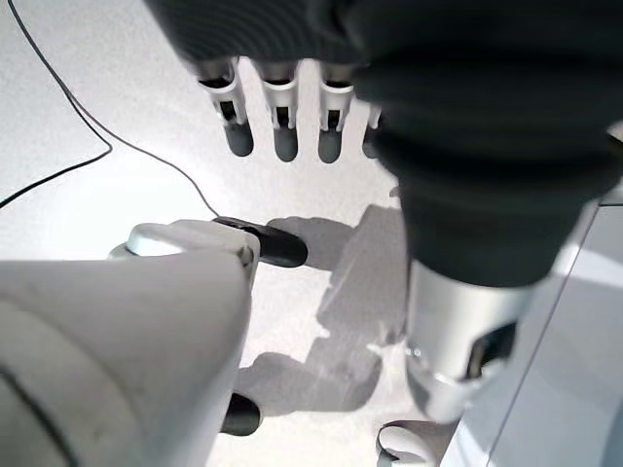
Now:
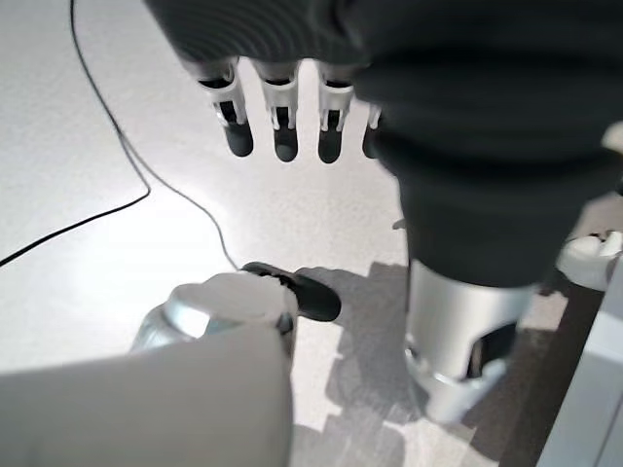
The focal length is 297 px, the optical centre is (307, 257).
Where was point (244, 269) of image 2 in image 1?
[214, 220]
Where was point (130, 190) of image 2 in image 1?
[88, 149]
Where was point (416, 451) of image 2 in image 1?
[382, 372]
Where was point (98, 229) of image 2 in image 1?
[60, 194]
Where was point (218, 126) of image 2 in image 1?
[169, 79]
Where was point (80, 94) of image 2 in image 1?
[20, 55]
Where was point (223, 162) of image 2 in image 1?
[178, 117]
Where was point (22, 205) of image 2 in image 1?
out of view
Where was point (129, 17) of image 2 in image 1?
out of view
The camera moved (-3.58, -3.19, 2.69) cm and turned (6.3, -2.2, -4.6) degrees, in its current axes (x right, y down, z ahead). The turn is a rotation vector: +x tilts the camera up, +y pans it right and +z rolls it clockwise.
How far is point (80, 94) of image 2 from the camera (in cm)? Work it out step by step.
Match in image 1: (20, 55)
Lens distortion: small
Without the rotation = (20, 55) rotated by (-6.3, 2.2, 4.6) degrees = (73, 86)
Parallax in y = 86 - 94 = -8 px, too small to triangulate
Depth ≈ 51.8 cm
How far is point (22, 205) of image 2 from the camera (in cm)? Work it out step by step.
Match in image 1: out of view, so can't triangulate
Depth ≈ 48.4 cm
